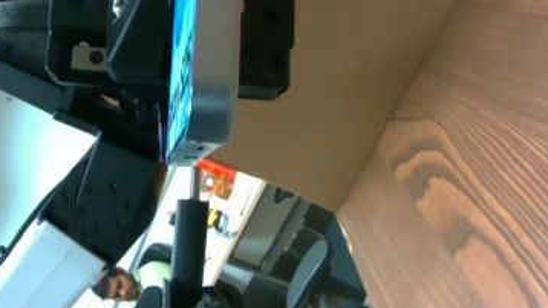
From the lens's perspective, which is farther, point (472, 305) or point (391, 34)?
point (391, 34)

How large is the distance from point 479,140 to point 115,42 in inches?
21.09

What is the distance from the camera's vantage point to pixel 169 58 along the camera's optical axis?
169 millimetres

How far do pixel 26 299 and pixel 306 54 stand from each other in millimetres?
592

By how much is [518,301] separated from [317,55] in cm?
44.6

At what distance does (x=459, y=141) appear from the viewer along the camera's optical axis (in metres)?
0.658

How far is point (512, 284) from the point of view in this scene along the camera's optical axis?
1.631 ft

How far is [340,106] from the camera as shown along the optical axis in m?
0.838

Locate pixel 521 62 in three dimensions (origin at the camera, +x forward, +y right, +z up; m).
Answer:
(0.602, 0.270, 0.104)

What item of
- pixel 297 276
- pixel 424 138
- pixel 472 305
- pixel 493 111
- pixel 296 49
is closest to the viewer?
pixel 472 305

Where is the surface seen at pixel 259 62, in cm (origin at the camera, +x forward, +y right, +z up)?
(20.0, -0.6, 3.7)

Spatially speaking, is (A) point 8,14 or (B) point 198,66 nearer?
(B) point 198,66

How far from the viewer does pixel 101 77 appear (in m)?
0.193

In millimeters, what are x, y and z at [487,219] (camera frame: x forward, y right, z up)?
(560, 215, -67)

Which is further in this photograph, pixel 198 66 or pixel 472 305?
pixel 472 305

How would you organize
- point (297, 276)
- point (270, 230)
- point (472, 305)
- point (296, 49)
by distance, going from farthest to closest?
point (270, 230) → point (297, 276) → point (296, 49) → point (472, 305)

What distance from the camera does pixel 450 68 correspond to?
0.741 m

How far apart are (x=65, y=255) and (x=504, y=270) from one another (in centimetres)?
40.7

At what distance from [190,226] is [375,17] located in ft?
2.436

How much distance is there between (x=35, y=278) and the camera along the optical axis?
296mm

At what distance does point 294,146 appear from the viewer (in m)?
0.861

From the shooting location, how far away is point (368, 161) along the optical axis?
34.68 inches

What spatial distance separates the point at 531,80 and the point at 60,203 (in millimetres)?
503
